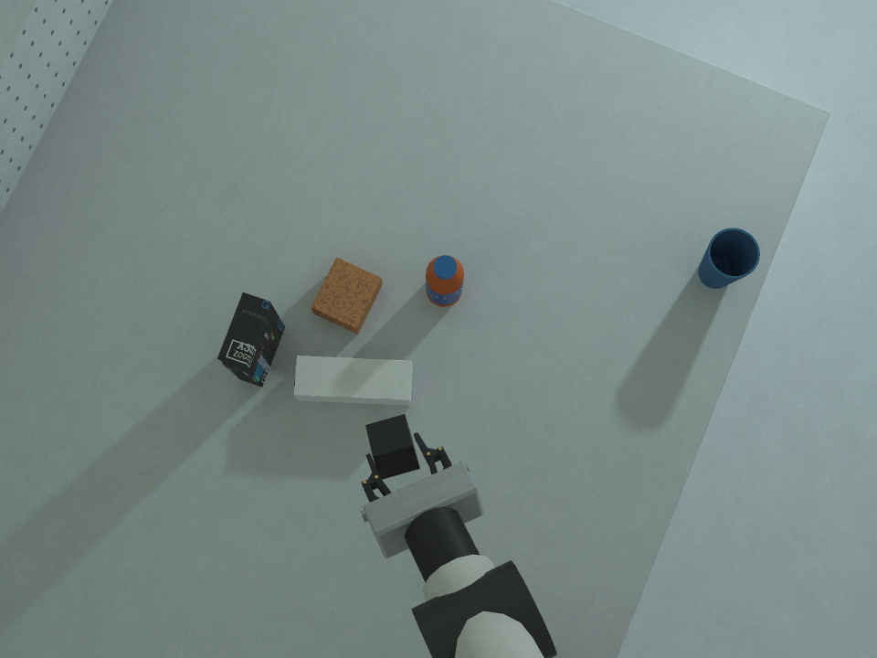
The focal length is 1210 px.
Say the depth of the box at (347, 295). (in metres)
1.65 m
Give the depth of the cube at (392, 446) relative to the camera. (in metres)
1.42 m
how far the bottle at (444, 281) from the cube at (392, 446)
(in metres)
0.27 m
